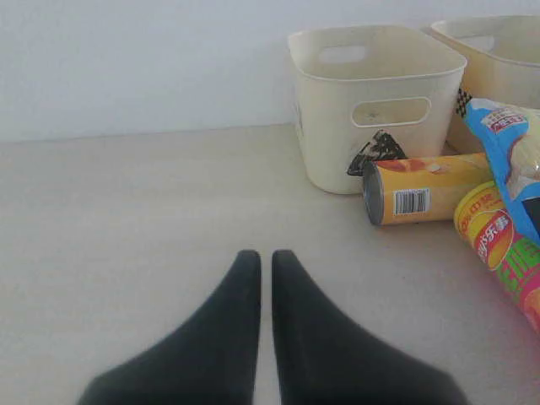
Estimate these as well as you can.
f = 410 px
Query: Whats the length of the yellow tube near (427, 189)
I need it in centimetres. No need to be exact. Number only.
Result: 11
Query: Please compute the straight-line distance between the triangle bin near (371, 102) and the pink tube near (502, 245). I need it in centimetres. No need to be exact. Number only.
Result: 18
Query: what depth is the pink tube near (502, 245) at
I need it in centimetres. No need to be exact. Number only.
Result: 33
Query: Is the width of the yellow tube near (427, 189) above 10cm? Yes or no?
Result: No
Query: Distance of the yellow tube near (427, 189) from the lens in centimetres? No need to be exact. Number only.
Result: 40
